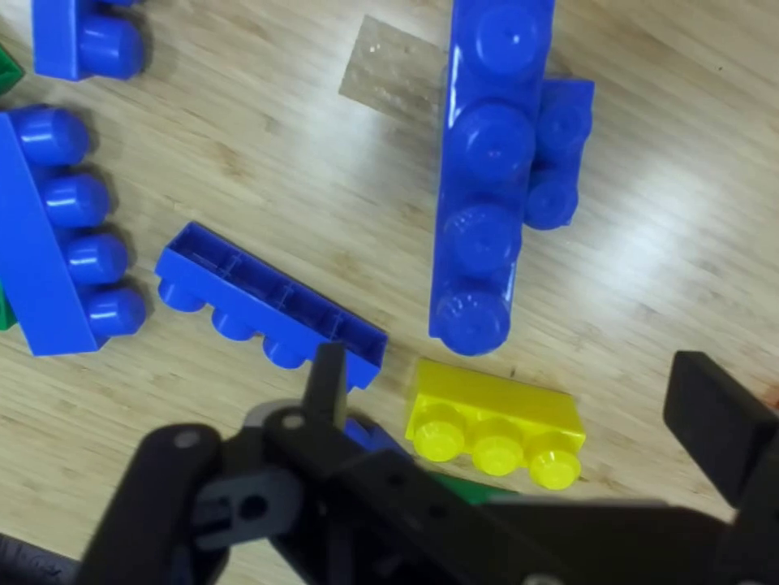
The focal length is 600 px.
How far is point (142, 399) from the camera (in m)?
0.38
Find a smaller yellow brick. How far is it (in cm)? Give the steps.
Location: (494, 415)
Edges: (409, 405), (581, 447)
Size in the image = sqrt((581 - 409)^2 + (447 - 405)^2) = 177 px
Physical size: about 9.6 cm
Distance = focal length * physical size / size in the image = 600 * 9.6 / 177 = 32.5 cm
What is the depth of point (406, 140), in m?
0.30
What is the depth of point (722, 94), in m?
0.28
